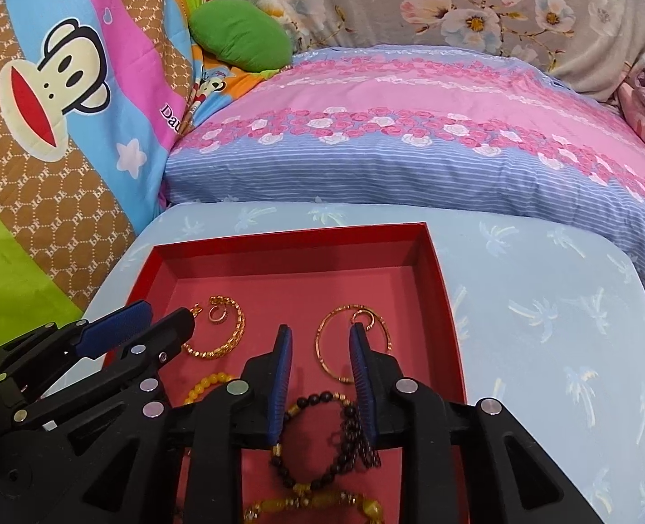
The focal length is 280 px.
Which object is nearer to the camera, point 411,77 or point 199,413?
point 199,413

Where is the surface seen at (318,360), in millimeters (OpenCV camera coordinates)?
(-3, 70, 191)

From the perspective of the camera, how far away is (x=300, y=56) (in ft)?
2.55

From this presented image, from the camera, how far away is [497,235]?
0.788ft

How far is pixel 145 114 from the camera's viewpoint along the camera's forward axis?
340 millimetres

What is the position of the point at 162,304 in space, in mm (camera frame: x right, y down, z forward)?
(-153, 40, 235)

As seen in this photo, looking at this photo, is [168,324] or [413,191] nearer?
[168,324]

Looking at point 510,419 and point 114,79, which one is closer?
point 510,419

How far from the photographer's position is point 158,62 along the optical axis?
1.149 ft

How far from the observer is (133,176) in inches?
12.86

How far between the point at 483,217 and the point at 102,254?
461 millimetres

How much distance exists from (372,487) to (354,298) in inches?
5.59

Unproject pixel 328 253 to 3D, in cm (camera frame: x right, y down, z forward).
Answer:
(0.5, -0.7, 22.6)

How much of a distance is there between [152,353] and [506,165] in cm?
36.3

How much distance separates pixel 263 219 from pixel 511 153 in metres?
0.32

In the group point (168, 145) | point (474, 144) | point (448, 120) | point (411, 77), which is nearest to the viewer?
point (474, 144)

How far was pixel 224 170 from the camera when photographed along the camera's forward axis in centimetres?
36.6

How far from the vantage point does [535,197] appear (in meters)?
0.26

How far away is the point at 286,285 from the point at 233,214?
0.14 metres

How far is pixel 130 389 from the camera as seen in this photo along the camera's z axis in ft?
0.22

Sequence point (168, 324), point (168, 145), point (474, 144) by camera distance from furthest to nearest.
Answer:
point (168, 145)
point (474, 144)
point (168, 324)

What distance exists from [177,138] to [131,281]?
0.29 m

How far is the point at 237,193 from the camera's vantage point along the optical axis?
38.0 cm
